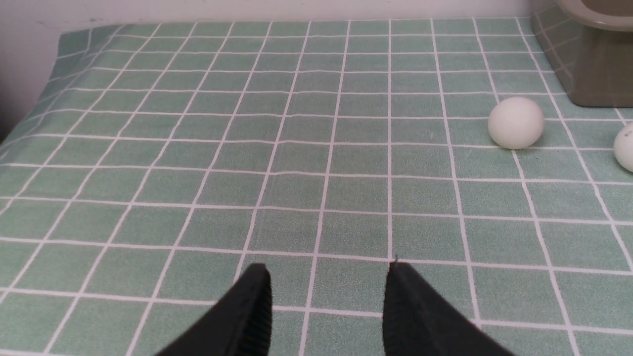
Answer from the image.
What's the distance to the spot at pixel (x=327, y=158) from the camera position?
36.5 cm

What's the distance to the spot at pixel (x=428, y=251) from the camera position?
29.3 cm

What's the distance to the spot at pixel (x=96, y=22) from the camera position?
58.6 cm

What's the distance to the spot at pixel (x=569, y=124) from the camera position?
37.8 cm

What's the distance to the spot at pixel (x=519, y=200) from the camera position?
32.0 cm

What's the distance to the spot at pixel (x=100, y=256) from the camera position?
30.3 cm

